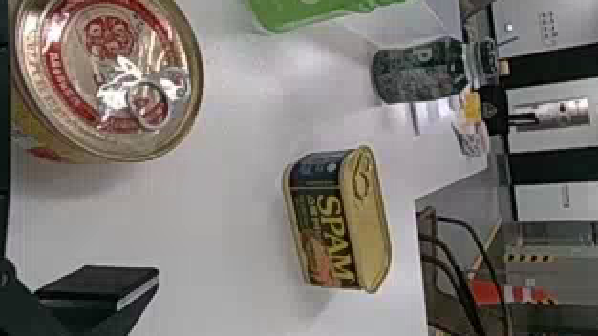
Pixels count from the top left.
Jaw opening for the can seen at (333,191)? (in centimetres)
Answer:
My estimate is 7 centimetres.
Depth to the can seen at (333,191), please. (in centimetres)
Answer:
I'd estimate 27 centimetres.
